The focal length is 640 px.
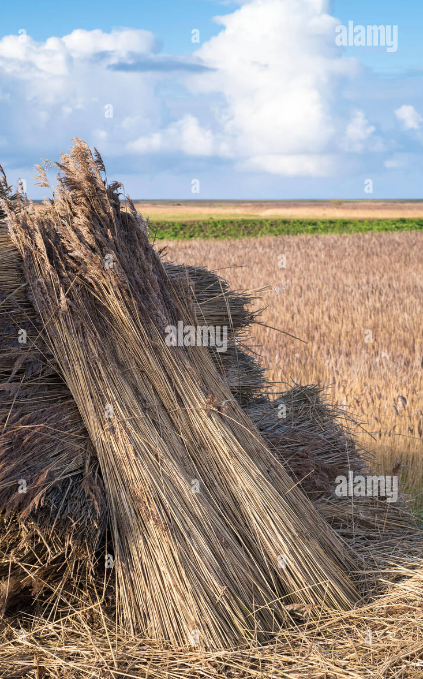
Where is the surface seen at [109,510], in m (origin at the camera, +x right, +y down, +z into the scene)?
(-0.44, 0.73, 2.71)

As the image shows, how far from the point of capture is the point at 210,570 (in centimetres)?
256

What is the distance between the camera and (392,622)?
269 centimetres

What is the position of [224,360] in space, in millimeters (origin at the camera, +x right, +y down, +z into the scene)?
(74, 119, 3604)

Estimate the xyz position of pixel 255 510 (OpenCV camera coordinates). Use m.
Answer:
(0.19, 0.74, 2.74)

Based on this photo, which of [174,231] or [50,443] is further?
[174,231]

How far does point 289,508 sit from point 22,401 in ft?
4.17

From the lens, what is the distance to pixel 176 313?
3.12m

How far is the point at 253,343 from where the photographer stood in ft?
27.0

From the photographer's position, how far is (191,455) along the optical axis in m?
2.81

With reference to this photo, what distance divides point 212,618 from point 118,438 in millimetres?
822

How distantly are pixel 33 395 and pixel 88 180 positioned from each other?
1.05 metres

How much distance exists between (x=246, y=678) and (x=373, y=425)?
10.6ft

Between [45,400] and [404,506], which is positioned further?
[404,506]

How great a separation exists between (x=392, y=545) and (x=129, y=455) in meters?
1.57

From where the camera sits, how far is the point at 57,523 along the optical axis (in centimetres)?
261

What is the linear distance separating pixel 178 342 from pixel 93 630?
1316 millimetres

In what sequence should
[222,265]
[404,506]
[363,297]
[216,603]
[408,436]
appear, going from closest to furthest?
1. [216,603]
2. [404,506]
3. [408,436]
4. [363,297]
5. [222,265]

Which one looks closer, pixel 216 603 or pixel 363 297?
pixel 216 603

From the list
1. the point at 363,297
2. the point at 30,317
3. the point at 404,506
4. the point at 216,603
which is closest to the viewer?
the point at 216,603

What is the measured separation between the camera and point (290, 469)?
316cm

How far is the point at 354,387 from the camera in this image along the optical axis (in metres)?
5.94

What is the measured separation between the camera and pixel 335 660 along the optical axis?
245cm
